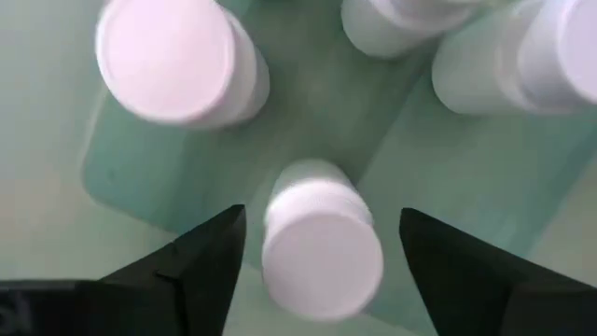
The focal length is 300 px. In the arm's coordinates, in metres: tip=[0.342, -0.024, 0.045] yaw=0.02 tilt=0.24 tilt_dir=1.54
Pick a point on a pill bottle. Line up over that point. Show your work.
Pill bottle: at (319, 245)
Where the gripper would land: (328, 223)
Error right in the picture: about -0.005 m
Error up in the picture: about 0.000 m
Picture right, in the arm's axes = (cos(yaw), sin(yaw)) = (cos(0.02), sin(0.02)) = (1.000, 0.020)
Picture up, in the arm's axes = (-sin(yaw), cos(yaw)) = (-0.020, 1.000)
Move = error right * picture right + error up * picture up = -0.005 * (1.000, 0.020) + 0.000 * (-0.020, 1.000) = (-0.005, 0.000) m
Target = tip + move = (0.342, -0.024) + (-0.005, 0.000) = (0.337, -0.024) m
Length of the move = sqrt((-0.005)^2 + 0.000^2) = 0.005 m
Lined up before the move (within 0.02 m)? 0.005 < 0.02, so yes
